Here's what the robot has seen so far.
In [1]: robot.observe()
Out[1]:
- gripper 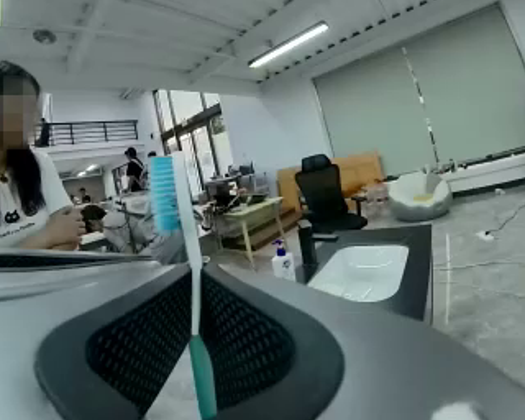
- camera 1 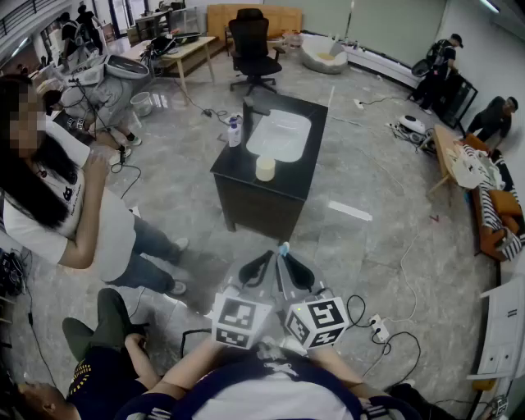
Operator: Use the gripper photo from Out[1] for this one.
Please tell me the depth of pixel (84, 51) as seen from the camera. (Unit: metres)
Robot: It's 1.79 m away.
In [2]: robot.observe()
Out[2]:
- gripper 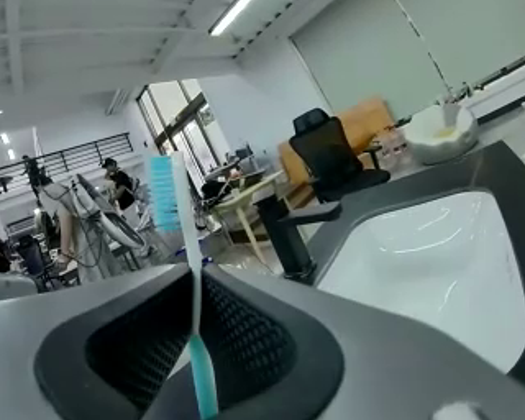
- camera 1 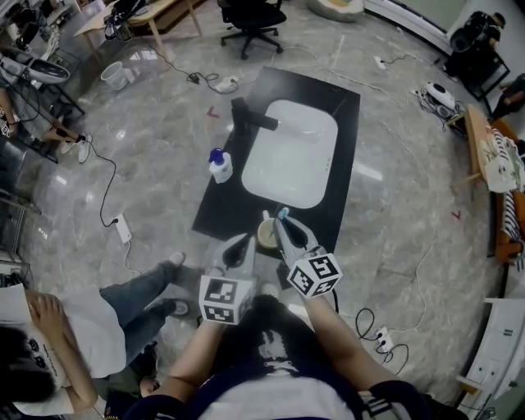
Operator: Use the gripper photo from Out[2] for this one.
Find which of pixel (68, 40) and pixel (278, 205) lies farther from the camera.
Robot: I'd go with pixel (68, 40).
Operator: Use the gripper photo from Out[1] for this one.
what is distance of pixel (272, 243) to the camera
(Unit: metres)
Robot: Maybe 3.99 m.
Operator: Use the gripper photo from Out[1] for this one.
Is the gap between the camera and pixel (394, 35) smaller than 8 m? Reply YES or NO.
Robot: YES.
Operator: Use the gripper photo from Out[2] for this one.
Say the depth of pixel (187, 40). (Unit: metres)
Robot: 2.65 m.
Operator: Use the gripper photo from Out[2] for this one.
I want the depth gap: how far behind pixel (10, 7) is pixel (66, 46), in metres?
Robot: It's 0.94 m farther away.
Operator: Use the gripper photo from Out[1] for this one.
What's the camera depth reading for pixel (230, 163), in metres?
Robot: 5.77 m from the camera.
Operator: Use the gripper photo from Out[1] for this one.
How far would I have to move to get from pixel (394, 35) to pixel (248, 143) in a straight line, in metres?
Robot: Just about 3.74 m.
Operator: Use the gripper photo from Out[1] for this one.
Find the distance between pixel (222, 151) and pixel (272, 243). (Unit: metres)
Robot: I'd say 2.71 m.
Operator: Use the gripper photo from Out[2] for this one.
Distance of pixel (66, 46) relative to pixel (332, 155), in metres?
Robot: approx 3.02 m
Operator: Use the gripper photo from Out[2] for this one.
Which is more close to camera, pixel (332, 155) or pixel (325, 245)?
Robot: Pixel (325, 245) is in front.
